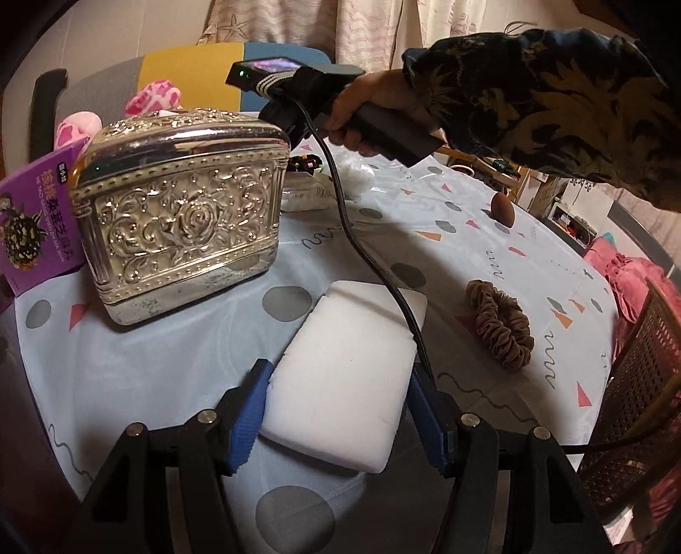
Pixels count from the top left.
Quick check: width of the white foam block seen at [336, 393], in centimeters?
Looks like 6 cm.

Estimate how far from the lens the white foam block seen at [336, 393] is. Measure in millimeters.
Roughly 100 mm from the viewpoint.

